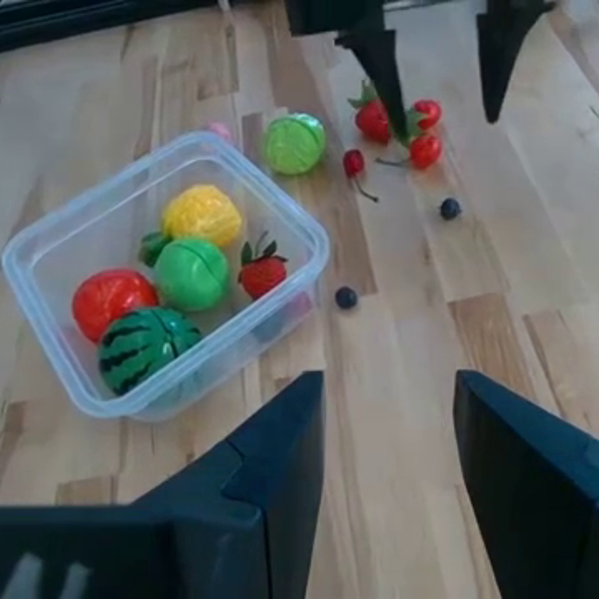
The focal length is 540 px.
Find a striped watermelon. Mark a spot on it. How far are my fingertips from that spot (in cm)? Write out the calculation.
Where the fingertips would meet: at (395, 395), depth ~ 10.9 cm
Striped watermelon: at (155, 333), depth ~ 31.0 cm
Ahead = object depth - fingertip depth = 31.0 - 10.9 = 20.1 cm
Right of the fingertips ~ -11.8 cm
Down from the fingertips ~ -0.1 cm
Distance = sqrt(ahead**2 + right**2 + down**2) = sqrt(20.1**2 + (-11.8)**2 + (-0.1)**2) = 23.3 cm
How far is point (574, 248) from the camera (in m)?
0.382
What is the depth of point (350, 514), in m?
0.301
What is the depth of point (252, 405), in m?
0.345
